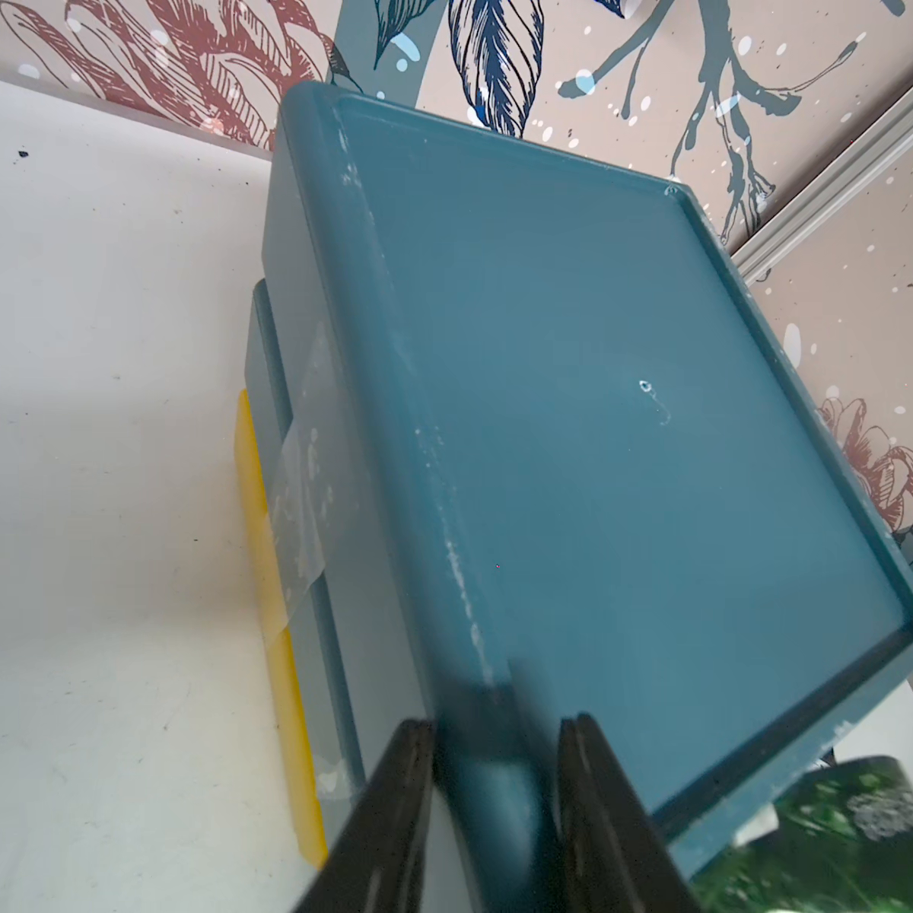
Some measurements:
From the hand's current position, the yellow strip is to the left.
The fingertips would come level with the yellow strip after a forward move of 9.9 centimetres.
